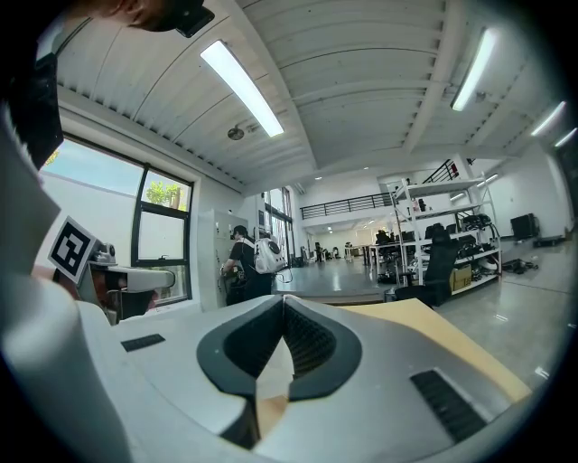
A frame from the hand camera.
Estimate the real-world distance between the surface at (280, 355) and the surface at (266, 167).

Looks like 9.3 feet.

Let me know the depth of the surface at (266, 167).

Its depth is about 8.5 feet.

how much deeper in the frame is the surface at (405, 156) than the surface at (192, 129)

Estimated 1.8 feet.

